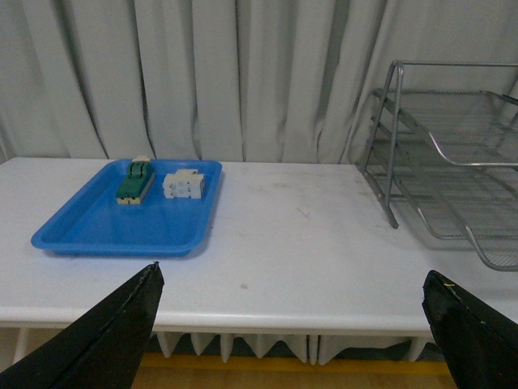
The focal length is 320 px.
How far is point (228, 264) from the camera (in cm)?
48.2
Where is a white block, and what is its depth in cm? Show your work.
Pixel: (183, 183)
Edge pixels: (163, 183), (204, 183)
Apparent size = 204 - 163 = 41 px
Physical size ≈ 7.9 cm
Depth = focal length * physical size / apparent size = 320 * 7.9 / 41 = 61.7 cm
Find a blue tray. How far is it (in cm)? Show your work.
Pixel: (97, 232)
Edge pixels: (61, 208), (213, 208)
Apparent size = 213 - 61 = 152 px
Physical size ≈ 26.1 cm
Depth = focal length * physical size / apparent size = 320 * 26.1 / 152 = 54.9 cm
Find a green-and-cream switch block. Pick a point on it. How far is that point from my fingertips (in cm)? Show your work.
Where the fingertips would meet: at (287, 267), depth ≈ 10.2 cm
Green-and-cream switch block: at (135, 180), depth ≈ 64.6 cm
Forward = object depth - fingertip depth = 64.6 - 10.2 = 54.4 cm
Right of the fingertips ≈ -25.6 cm
Down from the fingertips ≈ -5.9 cm
Straight-line distance = sqrt(forward^2 + right^2 + down^2) = sqrt(54.4^2 + (-25.6)^2 + (-5.9)^2) = 60.4 cm
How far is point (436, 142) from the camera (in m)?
0.449
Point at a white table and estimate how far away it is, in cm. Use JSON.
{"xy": [282, 243], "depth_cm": 52.7}
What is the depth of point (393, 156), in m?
0.580
